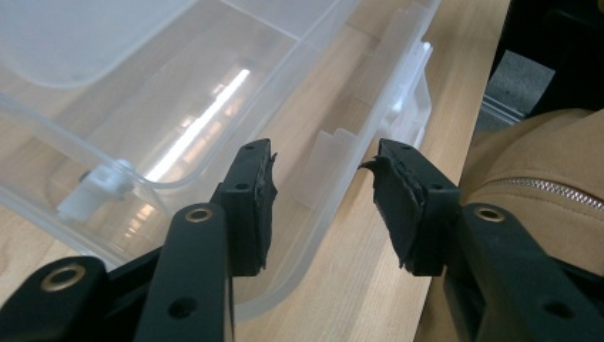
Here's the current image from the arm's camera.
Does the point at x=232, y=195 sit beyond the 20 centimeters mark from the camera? No.
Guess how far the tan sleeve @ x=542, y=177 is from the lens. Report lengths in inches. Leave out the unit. 8.5
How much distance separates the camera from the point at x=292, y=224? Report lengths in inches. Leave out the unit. 9.0
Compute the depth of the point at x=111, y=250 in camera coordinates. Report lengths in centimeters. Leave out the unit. 19.9
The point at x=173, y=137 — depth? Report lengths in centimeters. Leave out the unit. 24.3
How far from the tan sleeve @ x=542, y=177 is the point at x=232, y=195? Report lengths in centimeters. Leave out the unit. 23.1
